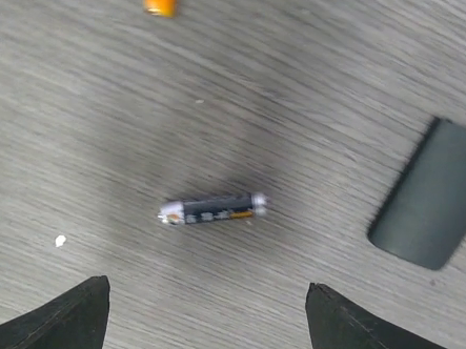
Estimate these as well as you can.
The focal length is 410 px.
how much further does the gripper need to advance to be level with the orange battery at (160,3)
The orange battery at (160,3) is 6.6 centimetres ahead.
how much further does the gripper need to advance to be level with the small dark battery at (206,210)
The small dark battery at (206,210) is 3.2 centimetres ahead.
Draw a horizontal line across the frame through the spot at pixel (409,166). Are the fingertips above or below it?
In the frame, the fingertips are below the spot at pixel (409,166).
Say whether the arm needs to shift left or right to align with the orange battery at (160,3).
left
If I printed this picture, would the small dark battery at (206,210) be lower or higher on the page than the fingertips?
In the picture, the small dark battery at (206,210) appears higher than the fingertips.
